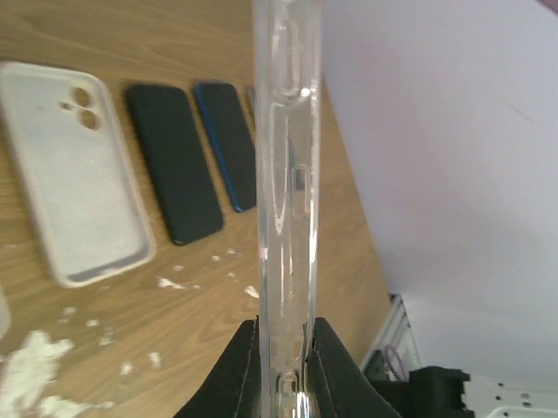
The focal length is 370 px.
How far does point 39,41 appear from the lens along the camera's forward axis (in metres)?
0.264

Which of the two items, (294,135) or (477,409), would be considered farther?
(477,409)

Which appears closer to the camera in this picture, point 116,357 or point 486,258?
point 116,357

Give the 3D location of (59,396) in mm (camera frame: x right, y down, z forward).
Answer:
(-134, 115, 223)

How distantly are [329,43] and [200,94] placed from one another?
1.598ft

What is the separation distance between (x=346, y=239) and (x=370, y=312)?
143mm

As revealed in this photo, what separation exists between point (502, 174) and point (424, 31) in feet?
1.003

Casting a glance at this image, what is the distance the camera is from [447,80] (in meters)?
0.683

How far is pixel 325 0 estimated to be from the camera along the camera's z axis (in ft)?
2.490

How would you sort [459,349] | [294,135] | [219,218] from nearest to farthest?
[294,135]
[219,218]
[459,349]

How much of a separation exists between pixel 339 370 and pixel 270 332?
0.018m

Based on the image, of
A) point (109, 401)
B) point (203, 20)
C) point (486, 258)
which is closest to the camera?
point (109, 401)

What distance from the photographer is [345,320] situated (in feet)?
1.856

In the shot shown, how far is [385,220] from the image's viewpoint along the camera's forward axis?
0.791m

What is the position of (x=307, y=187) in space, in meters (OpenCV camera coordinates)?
(0.005, -0.004, 0.070)

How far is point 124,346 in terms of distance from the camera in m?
0.265

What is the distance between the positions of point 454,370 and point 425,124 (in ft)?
1.479

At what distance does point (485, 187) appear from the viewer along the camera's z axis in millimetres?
689

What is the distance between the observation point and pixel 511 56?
62.9 cm

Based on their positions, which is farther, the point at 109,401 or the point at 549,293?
the point at 549,293

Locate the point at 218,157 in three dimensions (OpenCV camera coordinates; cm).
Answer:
(-6.4, -5.4, 39.2)

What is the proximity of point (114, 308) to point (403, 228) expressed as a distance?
64.1 centimetres

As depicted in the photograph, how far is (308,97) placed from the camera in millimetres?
67
